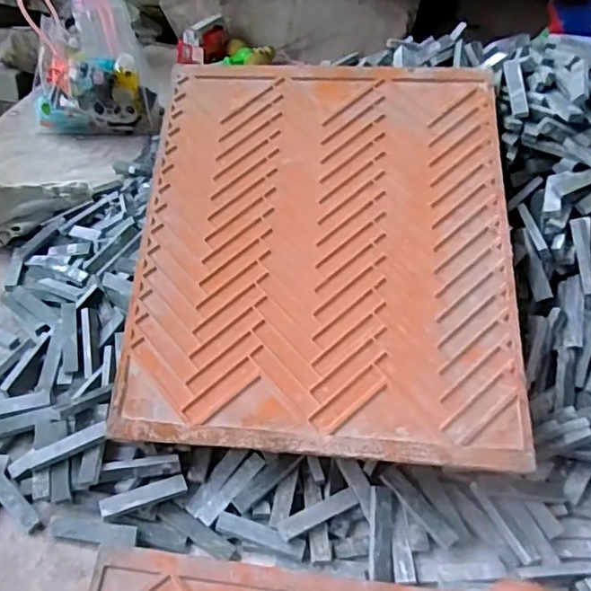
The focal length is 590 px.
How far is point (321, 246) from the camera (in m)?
0.475
